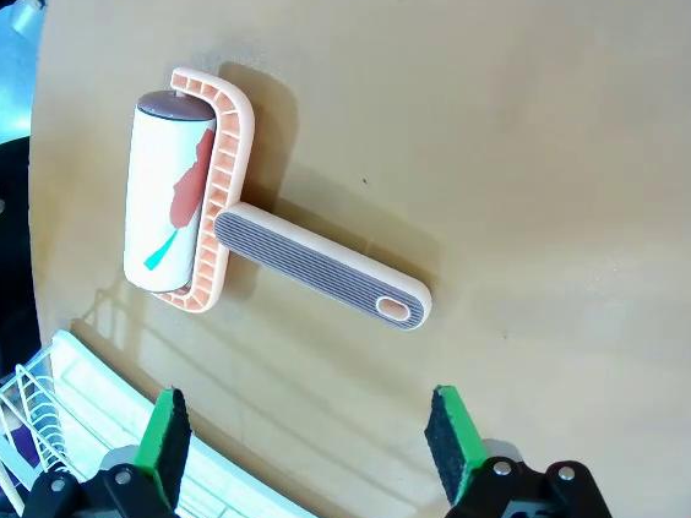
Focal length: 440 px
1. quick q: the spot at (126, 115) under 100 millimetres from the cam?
No
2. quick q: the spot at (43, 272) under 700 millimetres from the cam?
Yes
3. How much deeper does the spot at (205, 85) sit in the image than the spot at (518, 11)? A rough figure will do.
Approximately 46 millimetres.
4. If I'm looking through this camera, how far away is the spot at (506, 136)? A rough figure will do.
It's 170 millimetres away.
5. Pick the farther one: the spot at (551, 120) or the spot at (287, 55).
That would be the spot at (287, 55).
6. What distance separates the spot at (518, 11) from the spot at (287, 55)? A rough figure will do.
About 105 millimetres apart.
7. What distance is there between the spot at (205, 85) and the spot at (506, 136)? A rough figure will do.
Somewhere around 138 millimetres.
